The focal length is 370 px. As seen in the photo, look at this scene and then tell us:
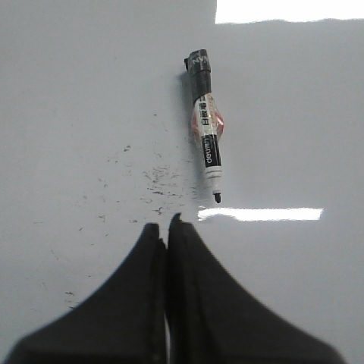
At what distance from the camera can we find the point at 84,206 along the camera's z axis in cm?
33.2

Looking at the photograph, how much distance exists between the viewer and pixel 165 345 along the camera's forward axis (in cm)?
7.2

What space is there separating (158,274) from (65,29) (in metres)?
0.33

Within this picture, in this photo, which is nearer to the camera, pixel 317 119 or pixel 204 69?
pixel 204 69

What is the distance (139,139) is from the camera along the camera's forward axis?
34.3 centimetres

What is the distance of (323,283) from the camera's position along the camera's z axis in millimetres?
330

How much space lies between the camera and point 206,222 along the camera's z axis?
0.33 meters

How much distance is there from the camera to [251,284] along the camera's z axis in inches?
12.90

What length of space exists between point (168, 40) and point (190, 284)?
1.039 feet

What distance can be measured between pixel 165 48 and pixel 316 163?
179 millimetres

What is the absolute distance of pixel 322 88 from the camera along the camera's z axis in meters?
0.36

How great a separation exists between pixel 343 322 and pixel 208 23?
0.975 ft

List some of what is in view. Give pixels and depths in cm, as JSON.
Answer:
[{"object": "marker", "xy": [207, 125], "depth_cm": 31.9}]

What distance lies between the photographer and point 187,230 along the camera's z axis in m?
0.12

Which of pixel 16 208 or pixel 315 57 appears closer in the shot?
pixel 16 208

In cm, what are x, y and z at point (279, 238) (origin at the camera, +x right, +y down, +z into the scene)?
(8.6, 5.0, 33.4)

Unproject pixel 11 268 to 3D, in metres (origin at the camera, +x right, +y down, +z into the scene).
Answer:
(-0.148, 0.074, 0.323)
